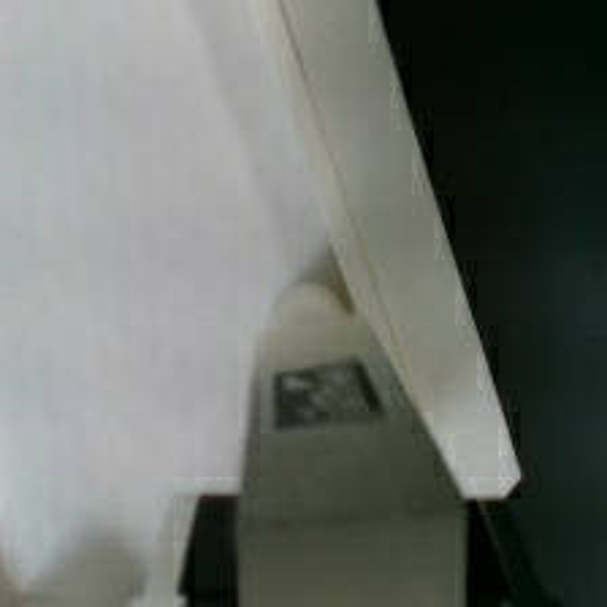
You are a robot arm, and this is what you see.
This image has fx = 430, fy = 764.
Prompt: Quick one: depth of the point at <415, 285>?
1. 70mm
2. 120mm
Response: 2

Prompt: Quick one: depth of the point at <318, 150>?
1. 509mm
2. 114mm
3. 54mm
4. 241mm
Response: 2

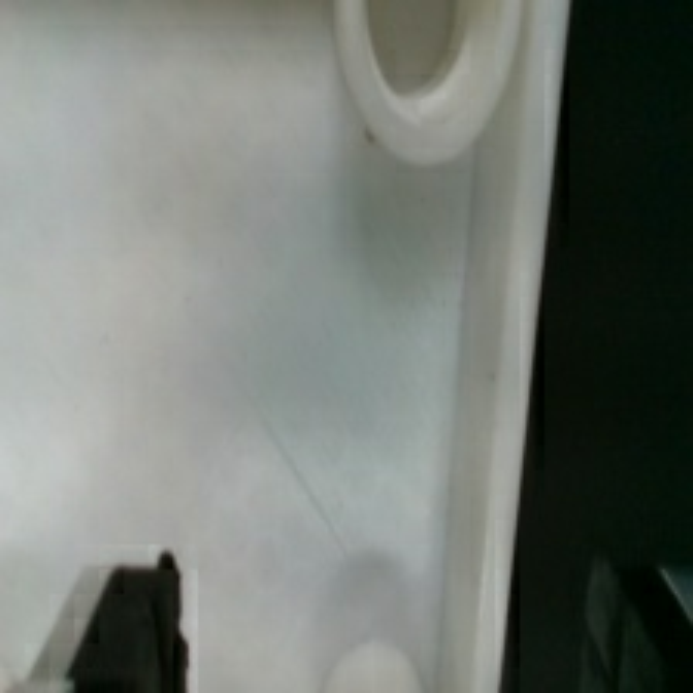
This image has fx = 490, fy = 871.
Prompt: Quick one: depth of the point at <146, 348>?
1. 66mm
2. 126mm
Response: 2

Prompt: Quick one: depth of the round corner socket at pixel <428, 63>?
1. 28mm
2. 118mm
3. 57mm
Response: 2

